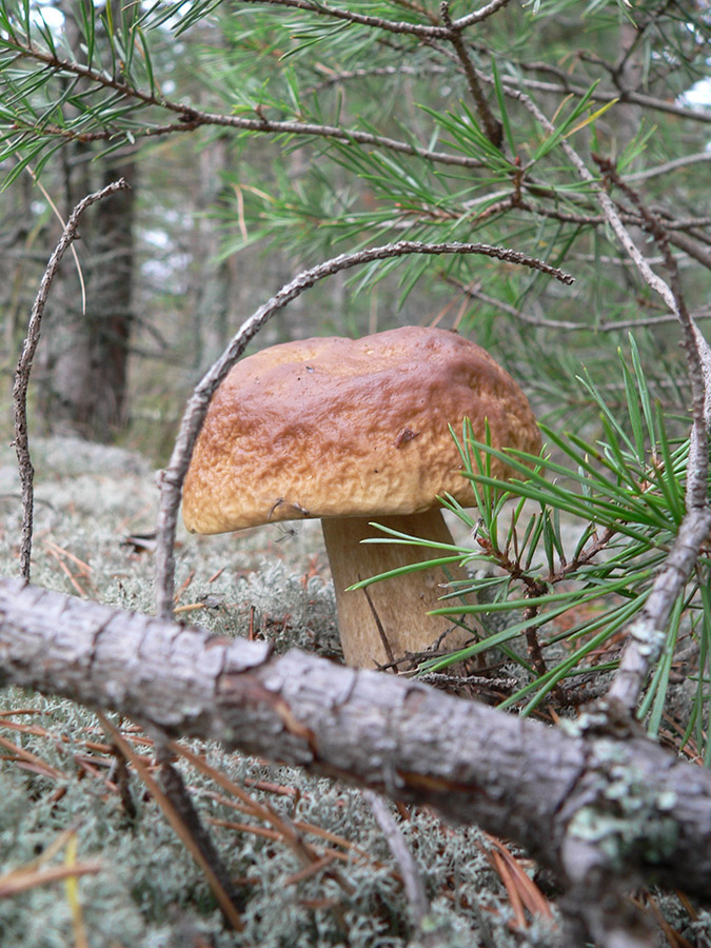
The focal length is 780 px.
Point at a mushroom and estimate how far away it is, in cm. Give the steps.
Position in the image: (356, 461)
Endpoints: (347, 660), (416, 329)
Size in the image = sqrt((416 - 347)^2 + (660 - 329)^2) = 338 px
Real size: about 11.1 cm
Depth = focal length * real size / size in the image = 780 * 11.1 / 338 = 25.6 cm
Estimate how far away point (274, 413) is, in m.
0.255
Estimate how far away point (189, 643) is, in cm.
16.4
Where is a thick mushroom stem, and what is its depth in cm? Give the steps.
Position in the image: (393, 592)
Endpoints: (378, 516), (399, 657)
Size in the image = sqrt((399 - 378)^2 + (657 - 516)^2) = 143 px
Real size: about 5.3 cm
Depth = focal length * real size / size in the image = 780 * 5.3 / 143 = 28.9 cm
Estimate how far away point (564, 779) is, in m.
0.149
